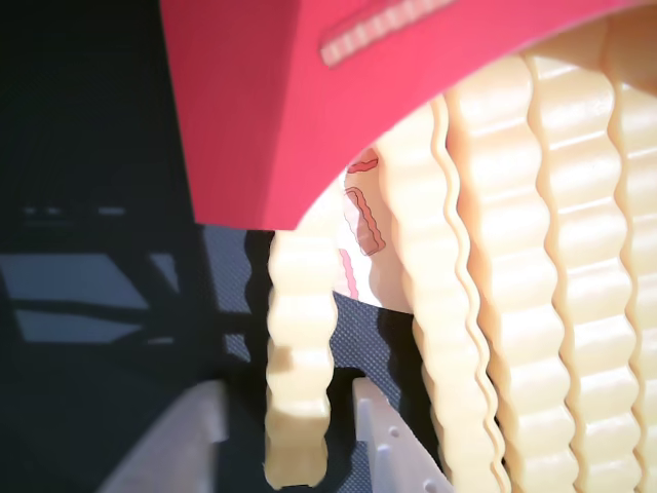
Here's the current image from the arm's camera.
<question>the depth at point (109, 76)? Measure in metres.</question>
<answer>0.102 m</answer>
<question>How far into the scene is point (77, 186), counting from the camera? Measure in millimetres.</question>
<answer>106 mm</answer>
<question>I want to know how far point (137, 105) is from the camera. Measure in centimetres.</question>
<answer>10.3 cm</answer>
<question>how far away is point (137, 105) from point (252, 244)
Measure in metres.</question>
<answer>0.038 m</answer>
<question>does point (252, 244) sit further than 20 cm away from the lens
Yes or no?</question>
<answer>No</answer>
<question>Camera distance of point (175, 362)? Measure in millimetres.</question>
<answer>113 mm</answer>
